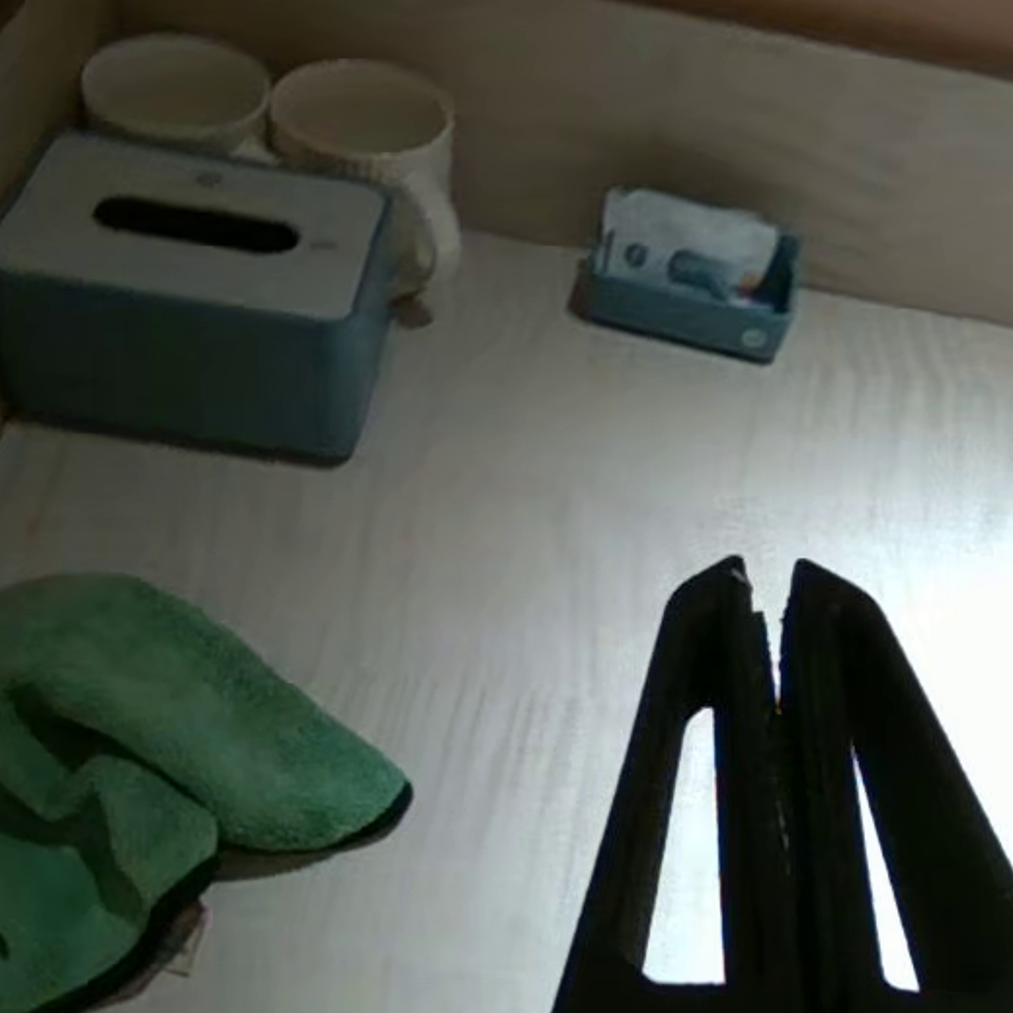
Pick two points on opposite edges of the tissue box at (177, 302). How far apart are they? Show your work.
Actual size ≈ 13.2 cm
Edges: (155, 435), (203, 156)
Size in pixels = √((203 − 155)² + (435 − 156)²) = 283 px
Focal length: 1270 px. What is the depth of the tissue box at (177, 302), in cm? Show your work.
Distance from the camera = focal length × actual size / size in pixels = 1270 × 13.2 / 283 = 59.2 cm
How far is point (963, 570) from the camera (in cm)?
64.7
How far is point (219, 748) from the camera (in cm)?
44.8
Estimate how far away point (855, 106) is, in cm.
67.4
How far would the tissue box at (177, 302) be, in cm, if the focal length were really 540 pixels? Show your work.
Distance from the camera = focal length × actual size / size in pixels = 540 × 13.2 / 283 = 25.2 cm
